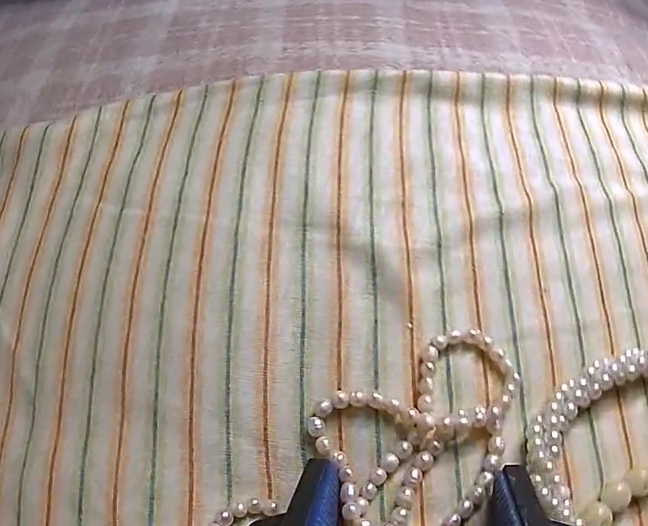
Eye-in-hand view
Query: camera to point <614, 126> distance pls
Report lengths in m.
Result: 0.174 m
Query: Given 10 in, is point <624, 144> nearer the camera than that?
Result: yes
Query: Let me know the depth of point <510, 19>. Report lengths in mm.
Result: 212 mm
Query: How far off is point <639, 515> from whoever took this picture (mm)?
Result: 106 mm
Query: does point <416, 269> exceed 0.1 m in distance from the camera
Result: yes
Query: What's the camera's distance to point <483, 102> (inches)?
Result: 7.0 in
